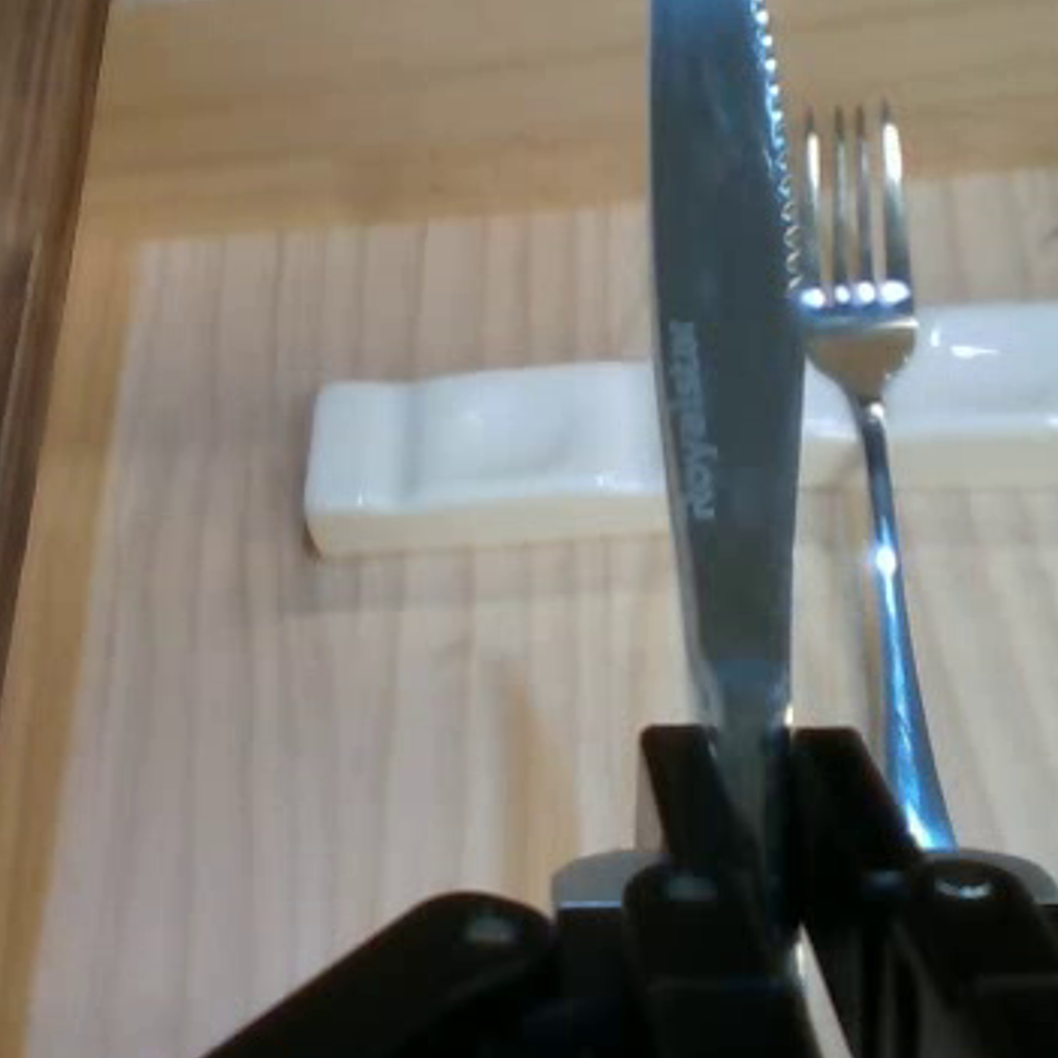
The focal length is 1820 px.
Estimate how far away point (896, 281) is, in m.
0.437
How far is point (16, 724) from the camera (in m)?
0.453
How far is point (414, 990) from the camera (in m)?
0.126
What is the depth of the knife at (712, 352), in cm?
16.8
